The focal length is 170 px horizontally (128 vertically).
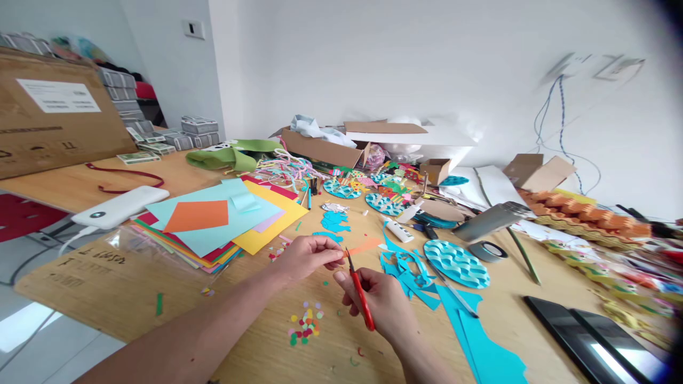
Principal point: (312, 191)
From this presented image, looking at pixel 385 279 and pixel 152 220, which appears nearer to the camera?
pixel 385 279

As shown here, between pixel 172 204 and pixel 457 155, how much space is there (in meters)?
1.19

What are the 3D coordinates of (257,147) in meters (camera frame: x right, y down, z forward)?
(-0.204, -0.219, 0.623)

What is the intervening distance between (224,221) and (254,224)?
6.9 cm

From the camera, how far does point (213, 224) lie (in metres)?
0.37

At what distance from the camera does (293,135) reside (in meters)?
0.62

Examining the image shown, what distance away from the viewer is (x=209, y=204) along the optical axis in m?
0.42

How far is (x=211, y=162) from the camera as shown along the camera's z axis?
0.56m

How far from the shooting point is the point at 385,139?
667 millimetres

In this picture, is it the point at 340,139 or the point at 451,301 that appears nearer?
the point at 451,301

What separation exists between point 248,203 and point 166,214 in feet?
0.57

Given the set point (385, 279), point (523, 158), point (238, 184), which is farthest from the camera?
point (523, 158)

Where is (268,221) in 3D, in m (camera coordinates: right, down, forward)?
(-0.105, 0.097, 0.402)

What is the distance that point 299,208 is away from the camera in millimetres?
471

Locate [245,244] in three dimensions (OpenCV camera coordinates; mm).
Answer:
(-135, 143, 340)

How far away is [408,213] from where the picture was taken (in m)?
0.50

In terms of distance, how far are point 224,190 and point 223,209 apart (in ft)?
0.31

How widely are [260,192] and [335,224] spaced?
246 millimetres

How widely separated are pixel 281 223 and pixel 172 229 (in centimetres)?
22.2

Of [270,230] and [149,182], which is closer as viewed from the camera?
[270,230]

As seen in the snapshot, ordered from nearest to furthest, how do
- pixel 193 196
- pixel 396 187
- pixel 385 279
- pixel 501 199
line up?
pixel 385 279 < pixel 193 196 < pixel 396 187 < pixel 501 199

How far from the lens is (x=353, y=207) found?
539mm

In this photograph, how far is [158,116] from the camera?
4.380 ft
